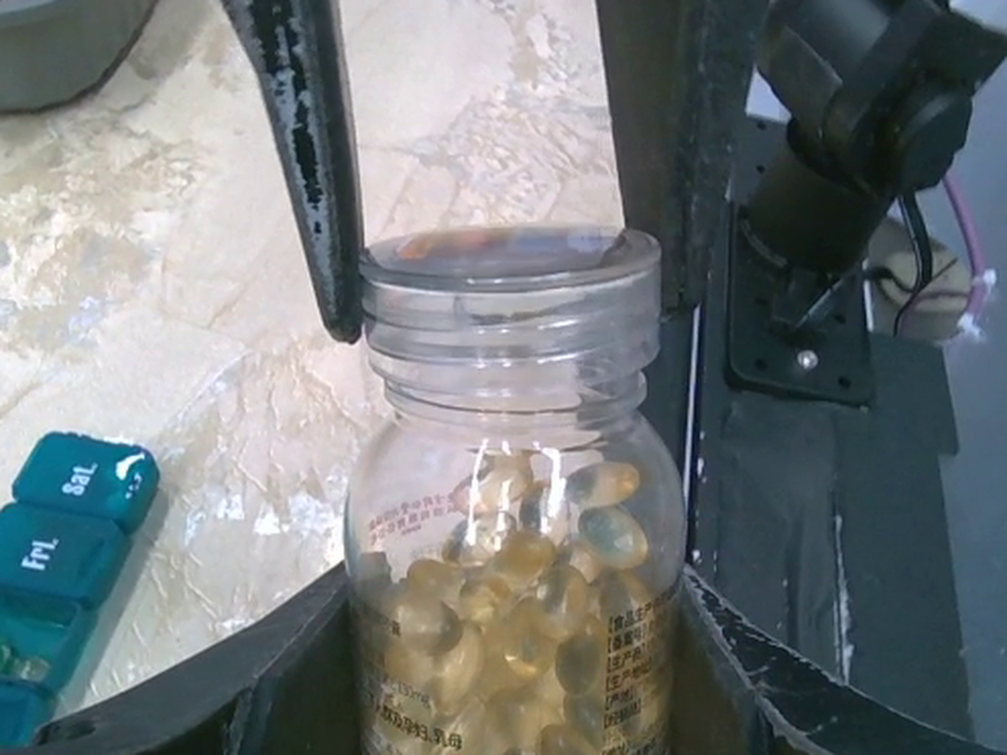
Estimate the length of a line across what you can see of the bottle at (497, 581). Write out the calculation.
Actual size ≈ 4.5 cm
Opposite edges: (352, 581), (676, 581)
Size in pixels = 676 - 352 = 324 px
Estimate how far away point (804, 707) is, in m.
0.084
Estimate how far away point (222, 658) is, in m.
0.097
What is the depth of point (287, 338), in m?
0.343
